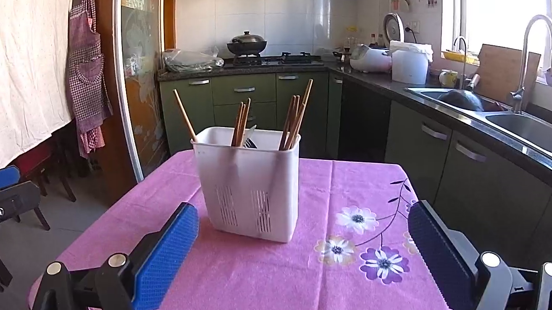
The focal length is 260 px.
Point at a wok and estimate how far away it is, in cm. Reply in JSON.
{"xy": [247, 45], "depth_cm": 187.4}
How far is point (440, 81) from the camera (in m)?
1.243
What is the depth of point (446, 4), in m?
1.299
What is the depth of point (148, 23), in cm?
145.7
